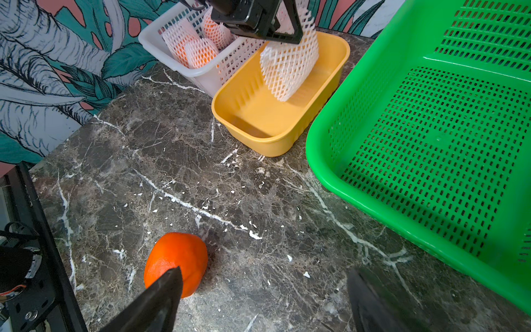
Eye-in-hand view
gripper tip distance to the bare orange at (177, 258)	167 mm
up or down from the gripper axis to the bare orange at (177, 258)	down
